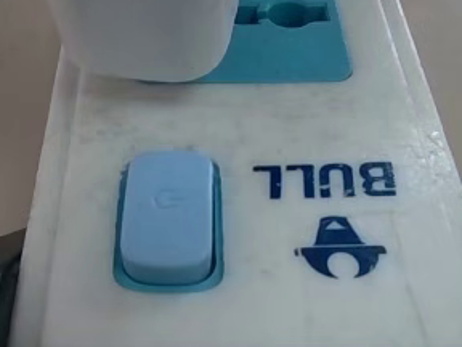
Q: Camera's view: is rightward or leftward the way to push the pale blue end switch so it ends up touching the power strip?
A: rightward
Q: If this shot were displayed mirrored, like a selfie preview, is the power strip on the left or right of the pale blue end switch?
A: left
